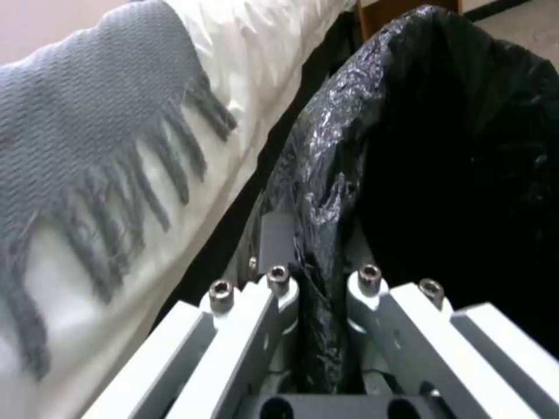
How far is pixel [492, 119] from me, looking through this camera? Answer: Roughly 15.8 centimetres
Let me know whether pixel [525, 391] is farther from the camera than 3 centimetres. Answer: Yes
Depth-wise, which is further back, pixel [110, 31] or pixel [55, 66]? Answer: Pixel [110, 31]
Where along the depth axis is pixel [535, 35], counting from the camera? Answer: Roughly 108.6 centimetres
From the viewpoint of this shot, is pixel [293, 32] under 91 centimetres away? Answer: Yes
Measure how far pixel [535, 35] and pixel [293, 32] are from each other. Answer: Roughly 104.5 centimetres
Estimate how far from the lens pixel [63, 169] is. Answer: Roughly 29.0 centimetres
